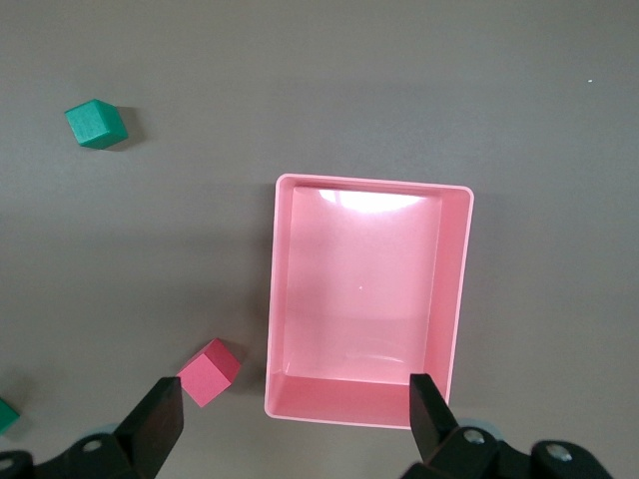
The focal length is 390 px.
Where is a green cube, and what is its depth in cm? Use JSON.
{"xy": [96, 124], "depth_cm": 51.7}
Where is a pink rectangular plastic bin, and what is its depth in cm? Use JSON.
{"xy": [369, 251], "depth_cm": 57.3}
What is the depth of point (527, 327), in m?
0.58
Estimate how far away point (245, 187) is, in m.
0.57
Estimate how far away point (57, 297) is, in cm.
60.4
